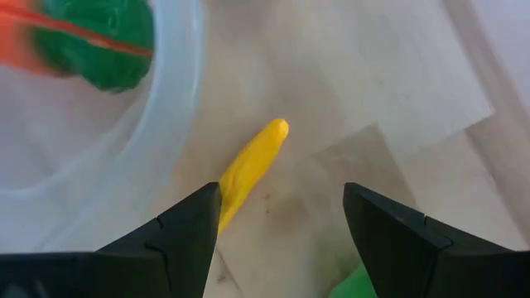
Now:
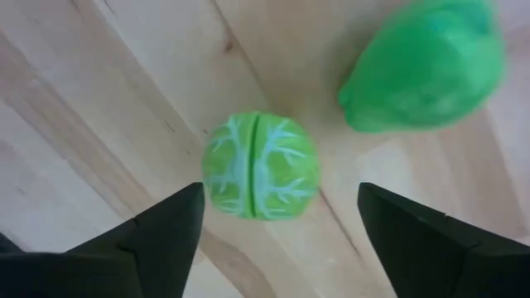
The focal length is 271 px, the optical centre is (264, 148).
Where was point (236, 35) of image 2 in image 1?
[231, 271]
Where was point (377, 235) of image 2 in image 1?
on the gripper
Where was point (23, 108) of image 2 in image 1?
out of view
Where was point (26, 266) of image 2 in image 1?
on the gripper
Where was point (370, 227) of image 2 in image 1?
on the gripper
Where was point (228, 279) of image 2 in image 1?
out of view
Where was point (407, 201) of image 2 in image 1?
on the gripper
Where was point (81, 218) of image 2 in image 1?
out of view
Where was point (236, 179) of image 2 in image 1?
out of view
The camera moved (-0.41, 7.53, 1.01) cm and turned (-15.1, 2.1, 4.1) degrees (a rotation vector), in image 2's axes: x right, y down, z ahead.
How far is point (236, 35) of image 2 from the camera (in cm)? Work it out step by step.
In image 1: (231, 271)
Lens distortion: small
Corrected for the turn = (231, 271) rotated by (15.1, -2.1, -4.1) degrees = (230, 195)
Shift in y = 195 − 35 = 160 px
Pixels from centre = 195 − 148 = 47 px
Depth = (focal length × move down − pixels from centre × move ahead) / shift = (271 × 7.53 − 47 × 1.01) / 160 = (2040.63 − 47.47) / 160 = 1993.16 / 160 = 12.5 cm
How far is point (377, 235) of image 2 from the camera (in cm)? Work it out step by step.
In image 1: it moves with the camera, so can't triangulate
Depth ≈ 9.4 cm
